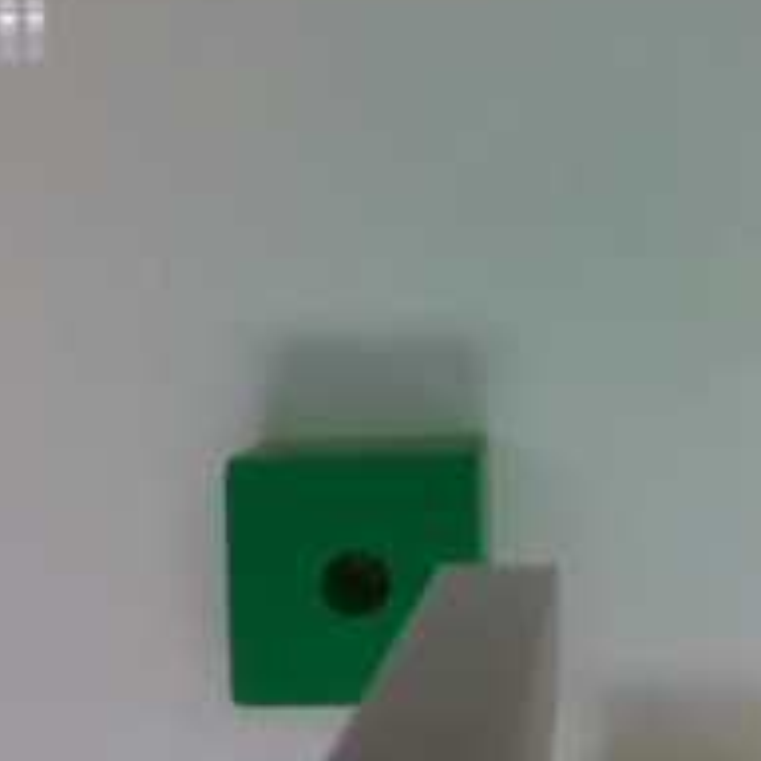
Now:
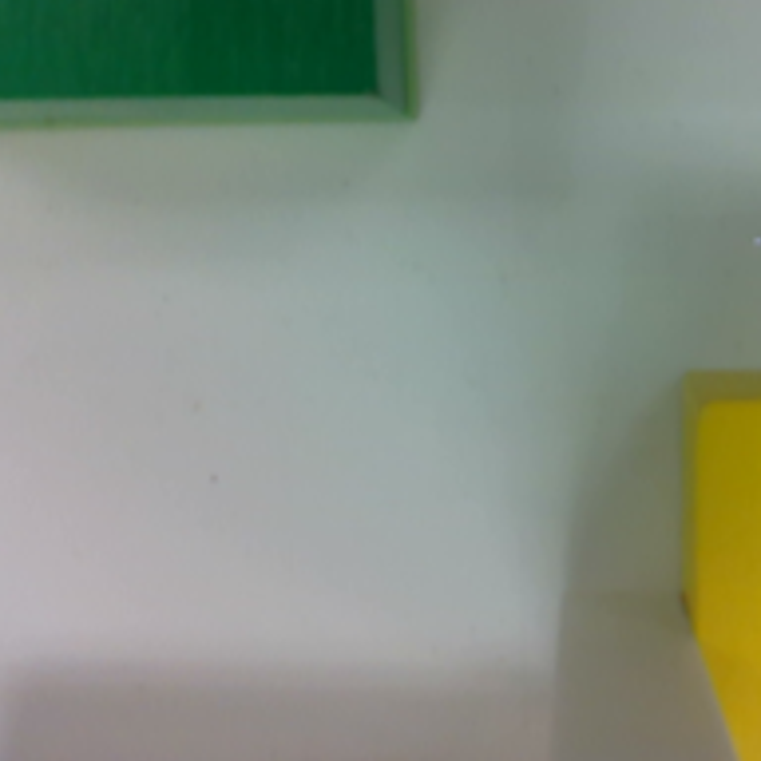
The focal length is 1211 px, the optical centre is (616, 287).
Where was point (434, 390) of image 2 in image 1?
out of view
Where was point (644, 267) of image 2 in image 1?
[601, 730]
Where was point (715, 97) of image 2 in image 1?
[635, 649]
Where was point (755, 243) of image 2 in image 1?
[654, 719]
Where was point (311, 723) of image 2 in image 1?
out of view
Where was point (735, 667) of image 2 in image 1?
out of view
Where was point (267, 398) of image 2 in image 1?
out of view
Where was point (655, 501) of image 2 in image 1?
out of view
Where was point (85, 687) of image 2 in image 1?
out of view
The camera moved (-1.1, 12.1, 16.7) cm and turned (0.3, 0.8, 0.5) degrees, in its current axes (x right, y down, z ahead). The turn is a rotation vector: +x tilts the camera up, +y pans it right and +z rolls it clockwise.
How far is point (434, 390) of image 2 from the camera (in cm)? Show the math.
Match in image 1: out of view, so can't triangulate
Estimated depth ≈ 15.5 cm
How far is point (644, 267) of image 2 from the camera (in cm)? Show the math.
Match in image 1: (601, 730)
Lens distortion: small
Corrected for the turn = (601, 730) rotated by (-0.3, -0.8, -0.5) degrees = (588, 738)
Parallax in y = 738 − 267 = 471 px
Pixels from centre = 738 − 287 = 451 px
Depth = (focal length × move down − pixels from centre × move ahead) ÷ parallax = (1211 × 12.1 − 451 × 16.7) ÷ 471 = (14653.1 − 7531.7) ÷ 471 = 7121.4 ÷ 471 = 15.1 cm
